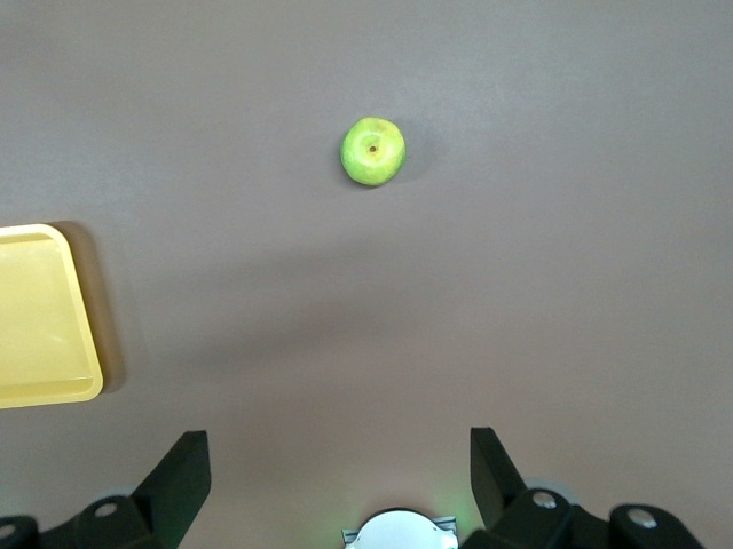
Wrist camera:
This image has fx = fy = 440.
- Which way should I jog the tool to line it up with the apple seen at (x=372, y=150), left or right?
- right
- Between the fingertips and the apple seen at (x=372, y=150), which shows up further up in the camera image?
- the apple seen at (x=372, y=150)
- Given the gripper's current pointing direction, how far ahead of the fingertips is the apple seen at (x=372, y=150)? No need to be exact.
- around 39 cm
